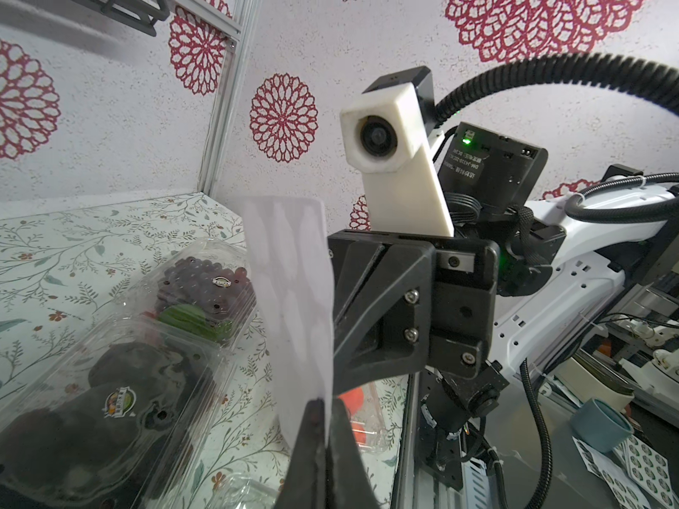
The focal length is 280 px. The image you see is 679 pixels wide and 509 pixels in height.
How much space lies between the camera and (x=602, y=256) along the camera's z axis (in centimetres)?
33.8

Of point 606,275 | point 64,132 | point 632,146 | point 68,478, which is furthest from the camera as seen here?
point 632,146

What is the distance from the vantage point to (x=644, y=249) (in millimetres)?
327

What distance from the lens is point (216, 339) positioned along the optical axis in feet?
1.136

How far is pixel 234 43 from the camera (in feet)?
2.402

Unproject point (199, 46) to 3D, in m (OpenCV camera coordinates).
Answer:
(-0.332, -0.462, 0.659)

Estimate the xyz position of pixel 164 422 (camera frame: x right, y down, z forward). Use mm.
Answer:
(-149, 134, 238)

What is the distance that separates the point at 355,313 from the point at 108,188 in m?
0.726

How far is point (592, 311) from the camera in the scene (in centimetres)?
39.3

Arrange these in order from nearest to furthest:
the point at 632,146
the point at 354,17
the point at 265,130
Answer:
the point at 632,146, the point at 354,17, the point at 265,130

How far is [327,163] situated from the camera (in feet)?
2.478

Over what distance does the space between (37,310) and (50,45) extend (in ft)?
1.280

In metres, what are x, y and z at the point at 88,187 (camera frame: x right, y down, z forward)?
(-0.518, -0.130, 0.569)

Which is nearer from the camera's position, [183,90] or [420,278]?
[420,278]

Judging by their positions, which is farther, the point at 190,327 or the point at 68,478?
the point at 190,327

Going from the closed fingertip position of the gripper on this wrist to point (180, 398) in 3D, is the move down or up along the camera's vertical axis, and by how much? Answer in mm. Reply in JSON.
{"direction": "down", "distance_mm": 77}

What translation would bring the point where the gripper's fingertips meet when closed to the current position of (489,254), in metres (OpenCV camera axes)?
(0.074, -0.050, 0.043)

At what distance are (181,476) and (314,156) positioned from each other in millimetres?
679

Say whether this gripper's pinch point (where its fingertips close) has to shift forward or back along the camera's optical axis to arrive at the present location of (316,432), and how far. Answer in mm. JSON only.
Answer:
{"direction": "back", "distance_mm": 25}

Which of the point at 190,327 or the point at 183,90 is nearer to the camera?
the point at 190,327

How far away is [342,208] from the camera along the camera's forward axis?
774mm

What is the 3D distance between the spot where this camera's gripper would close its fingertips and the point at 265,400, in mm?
331

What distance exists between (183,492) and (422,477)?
0.295m

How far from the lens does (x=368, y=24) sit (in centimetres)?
64.4

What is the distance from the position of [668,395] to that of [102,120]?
168.5 cm

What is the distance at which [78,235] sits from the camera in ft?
1.581

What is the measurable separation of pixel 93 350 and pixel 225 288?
0.165 meters
